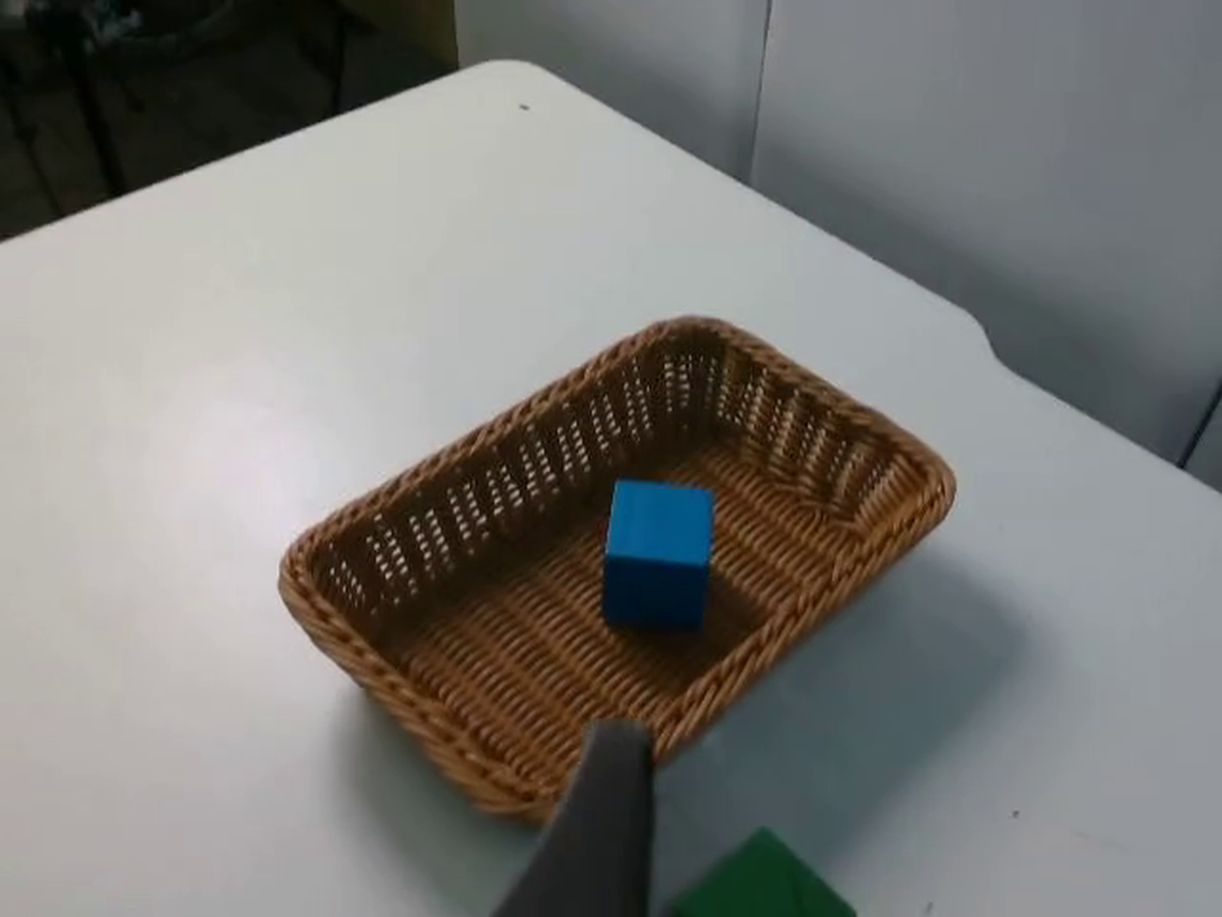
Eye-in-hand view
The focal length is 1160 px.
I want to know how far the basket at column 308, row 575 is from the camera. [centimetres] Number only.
52.0
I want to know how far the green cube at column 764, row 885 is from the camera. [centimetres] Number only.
44.4
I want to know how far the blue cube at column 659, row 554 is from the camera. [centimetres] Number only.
54.0
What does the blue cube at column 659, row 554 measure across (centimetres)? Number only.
5.0
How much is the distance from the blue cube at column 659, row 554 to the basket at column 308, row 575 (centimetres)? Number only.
15.9
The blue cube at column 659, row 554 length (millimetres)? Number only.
72
